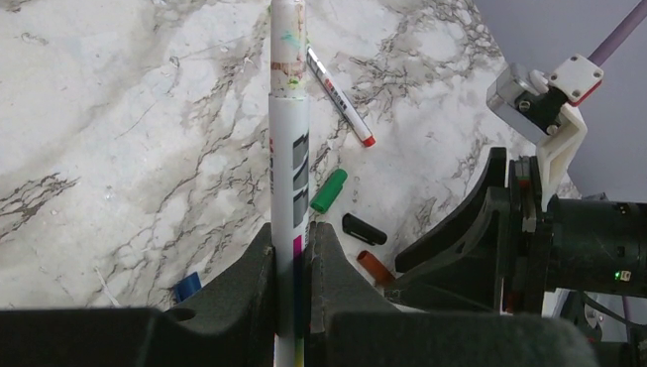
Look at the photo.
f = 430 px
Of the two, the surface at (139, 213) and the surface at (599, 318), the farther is the surface at (599, 318).
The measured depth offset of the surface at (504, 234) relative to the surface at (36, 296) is 4.0 centimeters.
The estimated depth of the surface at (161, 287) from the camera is 24.0 centimeters.
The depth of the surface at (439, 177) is 42.9 centimeters.
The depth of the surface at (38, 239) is 21.0 centimeters.
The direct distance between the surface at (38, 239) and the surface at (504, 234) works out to 24.6 centimeters.
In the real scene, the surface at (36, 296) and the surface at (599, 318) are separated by 60.1 centimeters, point to point.
